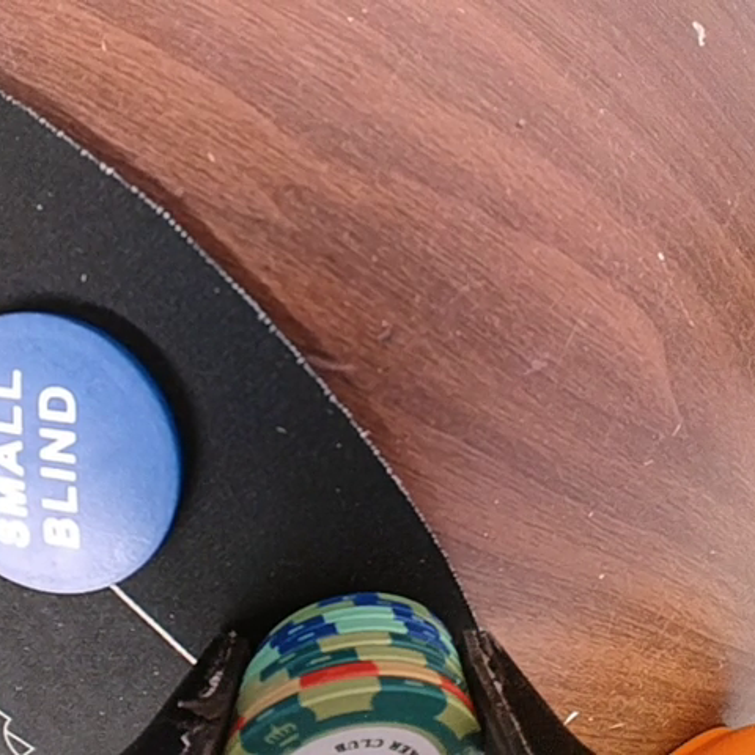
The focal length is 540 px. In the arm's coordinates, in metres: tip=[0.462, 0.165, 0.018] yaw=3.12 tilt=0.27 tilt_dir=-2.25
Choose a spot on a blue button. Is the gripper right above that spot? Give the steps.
Blue button: pixel (49, 449)
Spot straight below the gripper: (349, 645)
Gap right in the picture ≈ -0.048 m
Gap up in the picture ≈ 0.046 m
Picture right, in the arm's axes = (cos(yaw), sin(yaw)) = (cos(3.12), sin(3.12)) = (-1.000, 0.022)
Picture up, in the arm's axes = (-sin(yaw), cos(yaw)) = (-0.022, -1.000)
Move = gap right * picture right + gap up * picture up = -0.048 * (-1.000, 0.022) + 0.046 * (-0.022, -1.000) = (0.047, -0.047) m
Goal = tip + move = (0.462, 0.165) + (0.047, -0.047) = (0.509, 0.118) m
Distance to move = sqrt(0.047^2 + (-0.047)^2) = 0.066 m
Lined up (within 0.02 m)? 0.066 >= 0.02, so no
